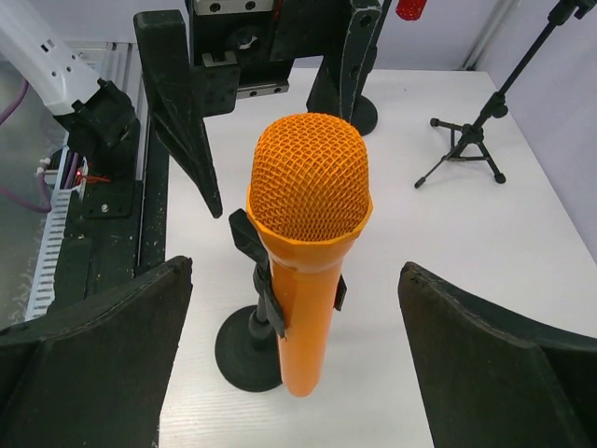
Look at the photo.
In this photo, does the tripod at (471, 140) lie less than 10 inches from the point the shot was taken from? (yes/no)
no
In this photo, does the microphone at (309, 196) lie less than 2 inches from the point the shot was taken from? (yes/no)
no
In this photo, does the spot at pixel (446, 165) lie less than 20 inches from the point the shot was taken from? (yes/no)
no
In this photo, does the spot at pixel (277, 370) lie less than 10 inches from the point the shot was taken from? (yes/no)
no
